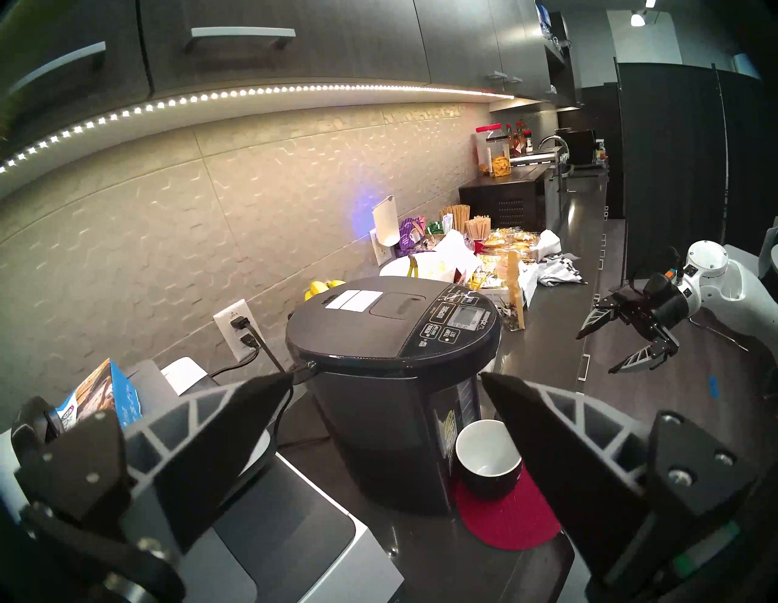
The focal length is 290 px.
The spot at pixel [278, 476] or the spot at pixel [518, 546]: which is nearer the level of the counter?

spot at pixel [518, 546]

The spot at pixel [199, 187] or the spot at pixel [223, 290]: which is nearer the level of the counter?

spot at pixel [223, 290]

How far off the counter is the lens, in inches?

19.9

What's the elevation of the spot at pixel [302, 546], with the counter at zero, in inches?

8.9

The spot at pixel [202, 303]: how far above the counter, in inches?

13.2

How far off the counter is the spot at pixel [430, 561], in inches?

0.0

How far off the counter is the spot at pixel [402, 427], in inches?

8.7

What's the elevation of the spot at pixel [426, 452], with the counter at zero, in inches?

6.8

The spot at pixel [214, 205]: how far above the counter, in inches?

19.7

